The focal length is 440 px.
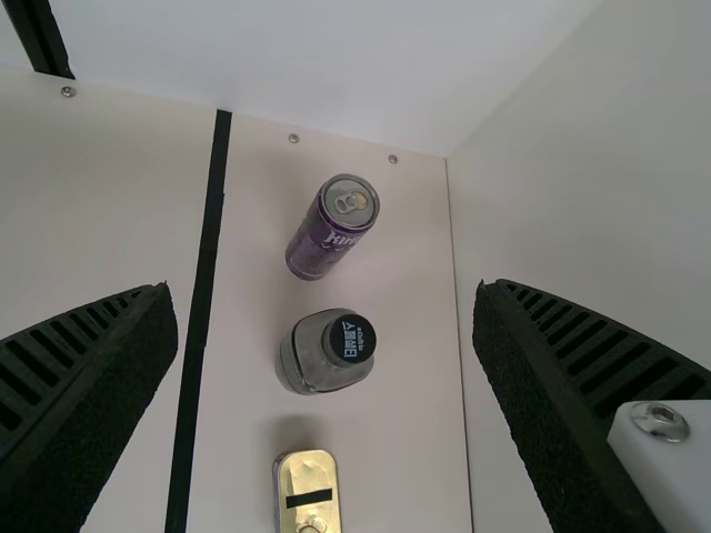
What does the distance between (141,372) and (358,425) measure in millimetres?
418

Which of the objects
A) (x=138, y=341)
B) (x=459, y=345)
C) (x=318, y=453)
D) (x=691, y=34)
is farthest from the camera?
(x=459, y=345)

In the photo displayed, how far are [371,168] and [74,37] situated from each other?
357 millimetres

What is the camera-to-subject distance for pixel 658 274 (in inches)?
12.58

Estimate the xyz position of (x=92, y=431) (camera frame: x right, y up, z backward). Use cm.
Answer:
(-4.2, -2.6, -6.8)

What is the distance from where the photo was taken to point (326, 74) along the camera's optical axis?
0.49 metres

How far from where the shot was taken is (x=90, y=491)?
0.223ft

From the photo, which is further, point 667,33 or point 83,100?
point 83,100

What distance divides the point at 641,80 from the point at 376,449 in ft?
1.40

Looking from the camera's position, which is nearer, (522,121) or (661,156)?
(661,156)

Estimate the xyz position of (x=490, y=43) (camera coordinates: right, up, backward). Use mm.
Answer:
(139, 230, -448)

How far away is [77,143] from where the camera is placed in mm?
469

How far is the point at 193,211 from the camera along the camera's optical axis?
0.49m

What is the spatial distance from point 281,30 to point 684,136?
36.5 cm

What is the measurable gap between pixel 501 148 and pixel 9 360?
0.53m

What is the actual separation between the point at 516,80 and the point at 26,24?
0.51m

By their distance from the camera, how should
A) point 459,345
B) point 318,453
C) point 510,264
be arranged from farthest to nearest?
point 459,345 → point 510,264 → point 318,453

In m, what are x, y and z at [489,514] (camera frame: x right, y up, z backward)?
(0.142, -0.266, -0.463)

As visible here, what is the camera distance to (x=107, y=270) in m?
0.44

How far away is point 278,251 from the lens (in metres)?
0.51

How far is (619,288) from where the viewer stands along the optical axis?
34.9cm

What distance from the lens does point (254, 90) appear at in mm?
510

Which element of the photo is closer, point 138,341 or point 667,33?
point 138,341
